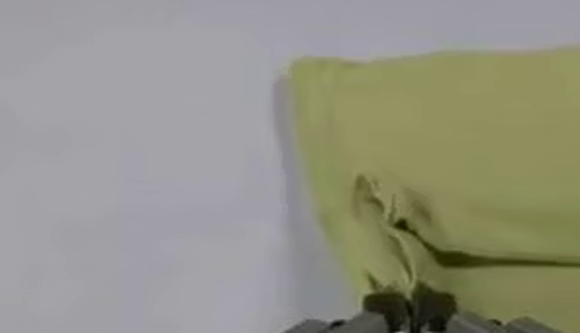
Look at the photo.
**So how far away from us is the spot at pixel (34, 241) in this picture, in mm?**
about 319 mm

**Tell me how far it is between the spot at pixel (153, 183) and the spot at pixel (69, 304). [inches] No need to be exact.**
about 3 in

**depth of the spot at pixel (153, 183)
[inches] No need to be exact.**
about 14 in

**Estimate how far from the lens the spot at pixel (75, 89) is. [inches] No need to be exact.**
about 17 in

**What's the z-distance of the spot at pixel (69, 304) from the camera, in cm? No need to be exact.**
about 29 cm

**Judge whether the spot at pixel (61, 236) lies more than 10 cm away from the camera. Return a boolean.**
true

